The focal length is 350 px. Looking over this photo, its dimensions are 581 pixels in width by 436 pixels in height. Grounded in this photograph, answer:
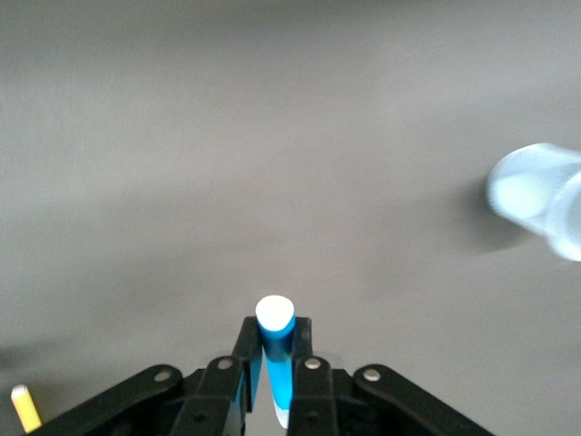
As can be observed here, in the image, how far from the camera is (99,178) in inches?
13.70

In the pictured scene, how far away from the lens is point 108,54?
1.031ft

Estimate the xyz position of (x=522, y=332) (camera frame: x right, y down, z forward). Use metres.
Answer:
(0.291, 0.144, 0.441)

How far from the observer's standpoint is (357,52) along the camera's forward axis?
32.7 centimetres

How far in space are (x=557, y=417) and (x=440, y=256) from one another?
1.063ft

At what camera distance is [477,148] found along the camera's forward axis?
363mm

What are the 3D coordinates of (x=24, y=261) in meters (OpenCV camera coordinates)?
(-0.286, 0.044, 0.369)

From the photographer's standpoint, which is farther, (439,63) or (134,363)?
(134,363)

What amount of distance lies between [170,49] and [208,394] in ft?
1.018

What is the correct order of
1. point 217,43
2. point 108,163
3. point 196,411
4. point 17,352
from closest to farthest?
1. point 196,411
2. point 217,43
3. point 108,163
4. point 17,352

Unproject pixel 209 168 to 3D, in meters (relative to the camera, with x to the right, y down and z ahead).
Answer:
(-0.084, -0.051, 0.352)

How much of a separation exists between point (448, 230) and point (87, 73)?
39.6 cm

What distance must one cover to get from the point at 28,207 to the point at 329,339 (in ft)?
1.172

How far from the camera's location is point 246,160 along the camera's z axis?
0.352m

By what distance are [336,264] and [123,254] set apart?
23.1 cm

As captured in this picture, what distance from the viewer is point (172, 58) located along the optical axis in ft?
1.046

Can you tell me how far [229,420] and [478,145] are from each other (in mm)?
366

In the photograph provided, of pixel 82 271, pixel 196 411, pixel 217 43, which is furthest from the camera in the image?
pixel 82 271

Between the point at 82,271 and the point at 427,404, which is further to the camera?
the point at 82,271

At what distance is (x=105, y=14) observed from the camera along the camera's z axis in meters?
0.305

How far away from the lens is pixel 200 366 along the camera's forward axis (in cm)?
42.5

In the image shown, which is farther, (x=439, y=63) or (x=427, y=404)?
(x=439, y=63)

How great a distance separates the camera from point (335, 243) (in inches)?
15.20
